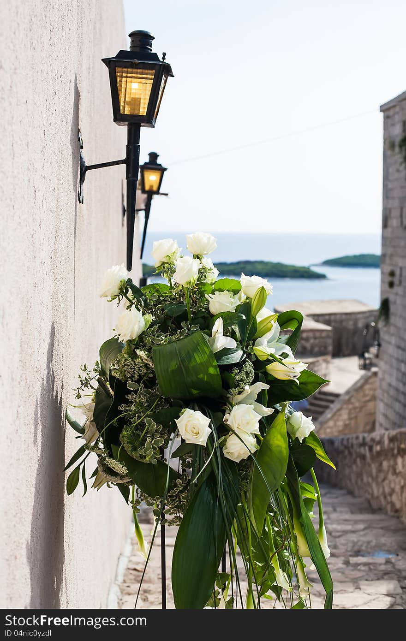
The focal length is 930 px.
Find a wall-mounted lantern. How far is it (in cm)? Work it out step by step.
Pixel: (132, 111)
Opposite edges: (128, 269), (144, 32)
Size in the image = sqrt((144 - 128)**2 + (269 - 32)**2) = 238 px
Real size ~ 90.0 cm
Depth = focal length * real size / size in the image = 930 * 90.0 / 238 = 351.7 cm
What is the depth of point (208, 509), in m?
2.809
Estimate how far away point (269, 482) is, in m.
2.781
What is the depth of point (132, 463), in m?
2.945
